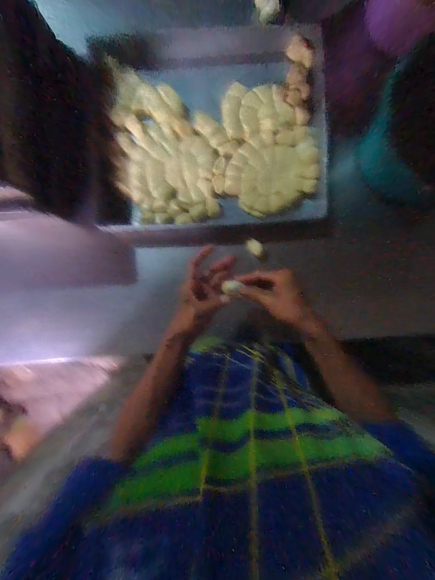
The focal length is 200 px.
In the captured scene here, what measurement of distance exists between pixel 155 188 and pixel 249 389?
47.9 centimetres

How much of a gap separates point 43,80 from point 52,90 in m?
0.02

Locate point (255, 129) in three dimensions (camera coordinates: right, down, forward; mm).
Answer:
(90, -382, 486)

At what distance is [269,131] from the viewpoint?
1.603 ft

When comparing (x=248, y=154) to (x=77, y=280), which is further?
(x=77, y=280)

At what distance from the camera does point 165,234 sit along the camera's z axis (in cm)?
50.8

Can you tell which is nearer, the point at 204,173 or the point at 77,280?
the point at 204,173

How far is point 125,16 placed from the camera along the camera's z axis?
0.50 metres

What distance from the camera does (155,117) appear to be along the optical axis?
48.7 centimetres

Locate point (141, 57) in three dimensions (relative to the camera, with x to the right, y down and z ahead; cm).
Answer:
(-18.3, -55.7, 49.1)

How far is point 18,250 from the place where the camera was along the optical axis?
0.56m

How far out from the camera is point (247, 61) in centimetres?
48.4

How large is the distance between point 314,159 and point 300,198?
0.298 feet

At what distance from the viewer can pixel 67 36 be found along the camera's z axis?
0.49 m

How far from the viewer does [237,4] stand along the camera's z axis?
18.57 inches

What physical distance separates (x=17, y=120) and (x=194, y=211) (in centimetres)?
36.1

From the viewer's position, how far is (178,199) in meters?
0.49

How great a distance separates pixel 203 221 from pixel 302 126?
31.8 centimetres

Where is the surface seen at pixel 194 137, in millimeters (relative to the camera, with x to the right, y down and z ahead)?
(-54, -362, 484)

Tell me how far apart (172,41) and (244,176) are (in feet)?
1.19

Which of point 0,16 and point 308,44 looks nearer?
point 0,16
